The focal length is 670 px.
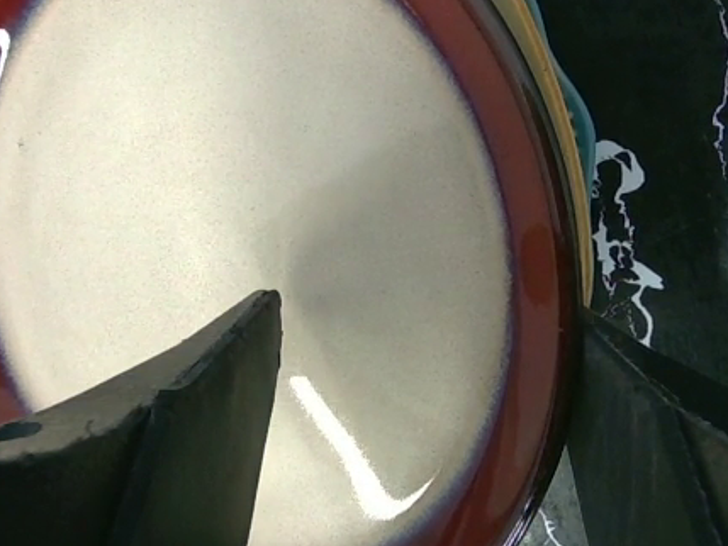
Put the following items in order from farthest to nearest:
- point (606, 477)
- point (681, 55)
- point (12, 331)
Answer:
point (12, 331), point (681, 55), point (606, 477)

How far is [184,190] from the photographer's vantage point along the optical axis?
0.562ft

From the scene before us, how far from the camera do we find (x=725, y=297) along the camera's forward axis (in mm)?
170

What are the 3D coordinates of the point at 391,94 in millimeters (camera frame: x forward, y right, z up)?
(134, 6, 37)

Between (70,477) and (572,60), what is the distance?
0.496 feet

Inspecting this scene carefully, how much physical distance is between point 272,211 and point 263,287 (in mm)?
20

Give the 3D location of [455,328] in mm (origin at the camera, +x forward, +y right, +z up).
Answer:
(140, 19, -11)

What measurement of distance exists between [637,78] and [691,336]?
72 millimetres

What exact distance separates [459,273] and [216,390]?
0.054m

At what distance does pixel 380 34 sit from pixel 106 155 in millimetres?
89

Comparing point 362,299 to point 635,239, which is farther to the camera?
point 635,239

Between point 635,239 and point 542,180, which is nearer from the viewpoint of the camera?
point 542,180

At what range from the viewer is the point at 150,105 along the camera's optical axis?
0.169 m

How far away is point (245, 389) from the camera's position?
0.411 feet

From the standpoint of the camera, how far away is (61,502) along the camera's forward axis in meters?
0.065

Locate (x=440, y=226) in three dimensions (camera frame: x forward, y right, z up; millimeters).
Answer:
(136, 16, 10)

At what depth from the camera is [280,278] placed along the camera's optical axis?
163mm

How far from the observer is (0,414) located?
21.3cm

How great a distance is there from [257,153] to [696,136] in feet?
0.362

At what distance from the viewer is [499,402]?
0.449 ft

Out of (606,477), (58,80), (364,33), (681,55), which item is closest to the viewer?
(606,477)

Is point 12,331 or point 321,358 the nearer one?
point 321,358

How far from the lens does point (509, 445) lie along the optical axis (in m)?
0.133
